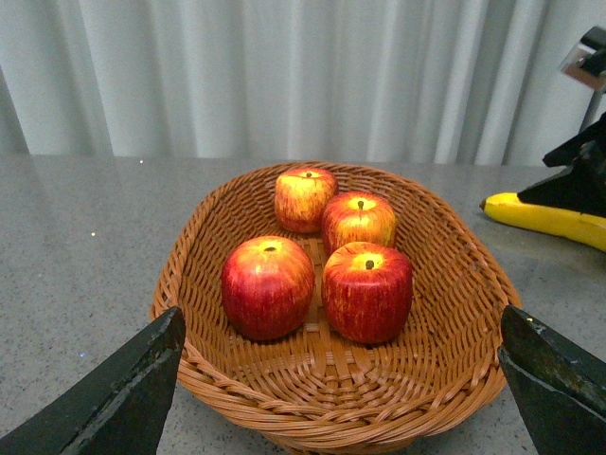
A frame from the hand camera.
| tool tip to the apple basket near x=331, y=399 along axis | 0.073 m |
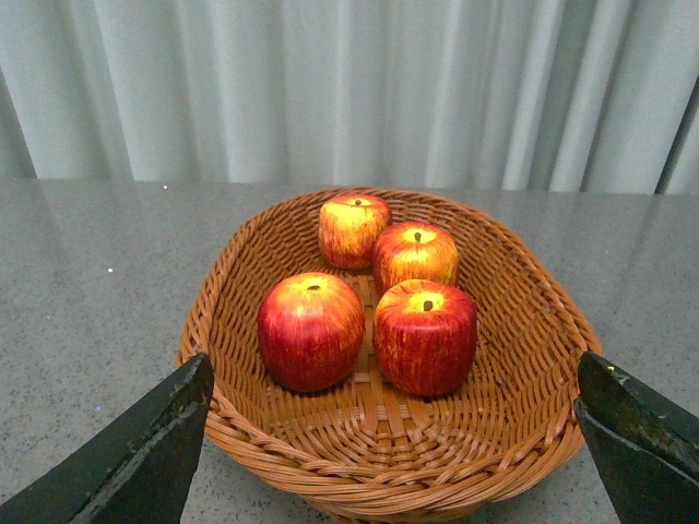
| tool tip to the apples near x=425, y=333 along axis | 0.119 m |
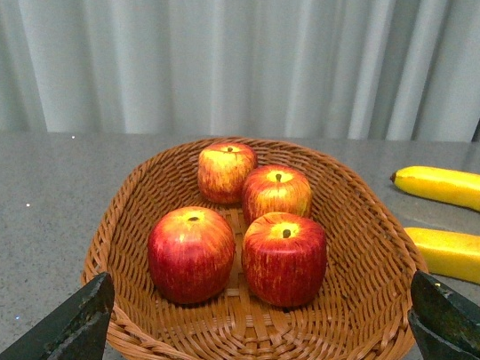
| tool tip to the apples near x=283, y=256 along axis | 0.117 m |
